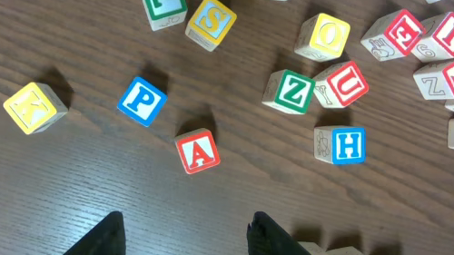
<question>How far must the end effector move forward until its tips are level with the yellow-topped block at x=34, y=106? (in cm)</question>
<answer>13.8</answer>
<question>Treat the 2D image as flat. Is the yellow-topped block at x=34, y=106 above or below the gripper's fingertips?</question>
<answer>above</answer>
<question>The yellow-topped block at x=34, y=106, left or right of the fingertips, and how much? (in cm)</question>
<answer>left: 11.5</answer>
